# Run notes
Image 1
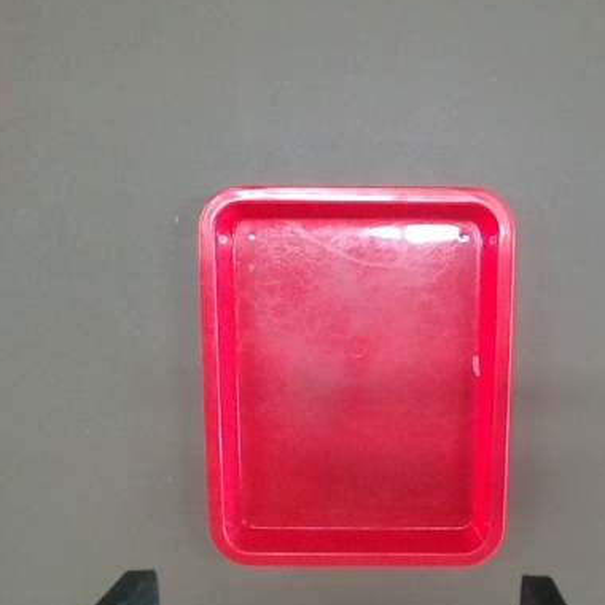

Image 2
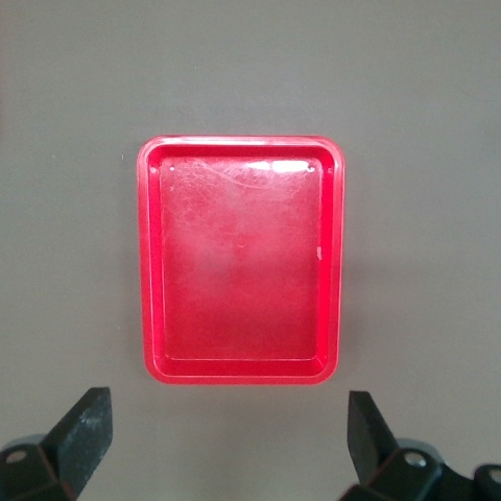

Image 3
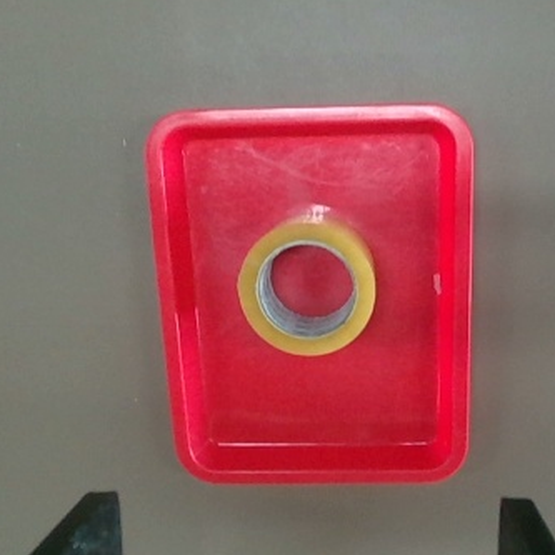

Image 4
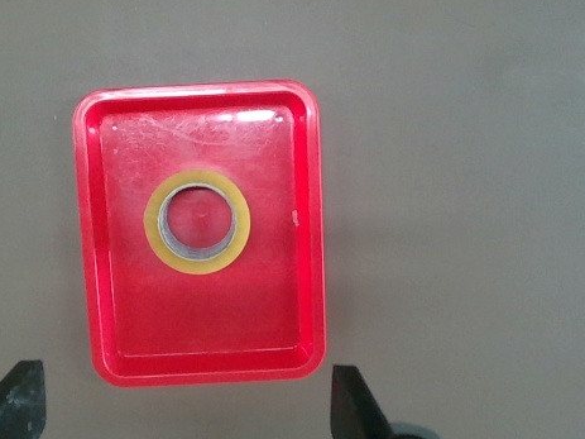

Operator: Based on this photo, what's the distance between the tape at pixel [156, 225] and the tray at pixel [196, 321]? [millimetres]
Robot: 134 millimetres.
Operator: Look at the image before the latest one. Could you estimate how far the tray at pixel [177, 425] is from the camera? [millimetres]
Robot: 584 millimetres.
